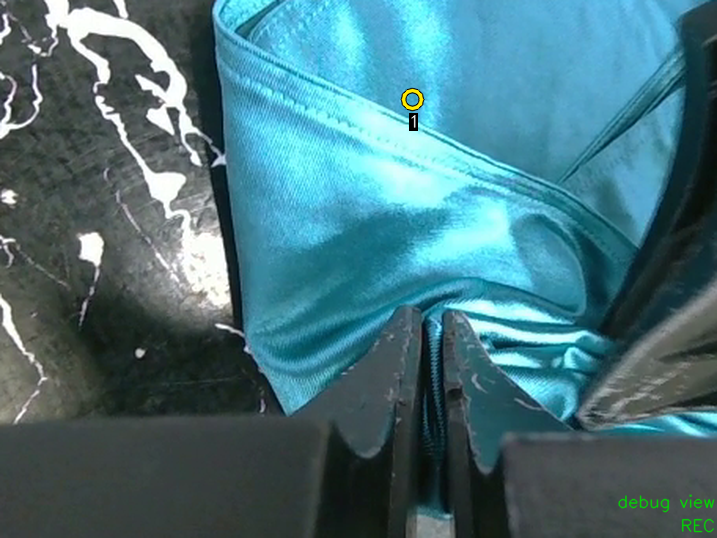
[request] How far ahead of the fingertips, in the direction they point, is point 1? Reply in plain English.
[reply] Around 2.7 in forward.
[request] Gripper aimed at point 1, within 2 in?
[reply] yep
